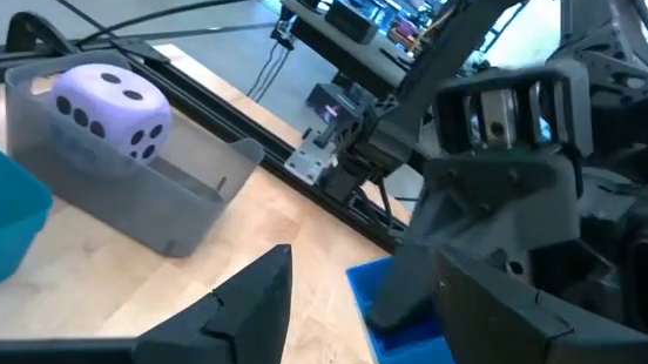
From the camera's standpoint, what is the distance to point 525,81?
0.450ft

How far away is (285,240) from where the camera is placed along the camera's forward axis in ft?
1.467

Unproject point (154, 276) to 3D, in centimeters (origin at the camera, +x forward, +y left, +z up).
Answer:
(31.6, 14.2, -7.9)

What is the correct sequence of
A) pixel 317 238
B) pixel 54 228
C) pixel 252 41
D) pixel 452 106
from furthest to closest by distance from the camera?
pixel 252 41
pixel 317 238
pixel 54 228
pixel 452 106

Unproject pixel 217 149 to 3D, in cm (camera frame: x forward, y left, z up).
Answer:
(42.4, 11.8, 3.6)

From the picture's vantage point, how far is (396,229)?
582 millimetres

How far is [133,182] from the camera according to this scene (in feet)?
0.985

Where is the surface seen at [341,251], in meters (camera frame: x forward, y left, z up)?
(0.489, -0.022, -0.090)

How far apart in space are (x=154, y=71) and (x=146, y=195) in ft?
1.064

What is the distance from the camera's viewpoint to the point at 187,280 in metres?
0.330

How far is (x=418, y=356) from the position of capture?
0.108 meters

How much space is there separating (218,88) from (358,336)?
0.461 metres

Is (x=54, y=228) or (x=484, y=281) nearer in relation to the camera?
(x=484, y=281)

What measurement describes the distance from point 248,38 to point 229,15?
1.297 feet

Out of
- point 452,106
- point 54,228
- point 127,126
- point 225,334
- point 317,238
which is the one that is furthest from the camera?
point 317,238

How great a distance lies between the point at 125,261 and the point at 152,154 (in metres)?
0.120

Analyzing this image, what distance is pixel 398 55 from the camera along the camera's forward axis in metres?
0.986

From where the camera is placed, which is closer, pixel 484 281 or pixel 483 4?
pixel 484 281

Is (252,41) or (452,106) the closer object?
(452,106)

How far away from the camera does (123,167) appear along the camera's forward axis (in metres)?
0.295

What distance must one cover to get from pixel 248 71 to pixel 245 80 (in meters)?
0.223

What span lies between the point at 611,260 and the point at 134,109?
34.7cm

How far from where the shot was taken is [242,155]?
40.7 cm
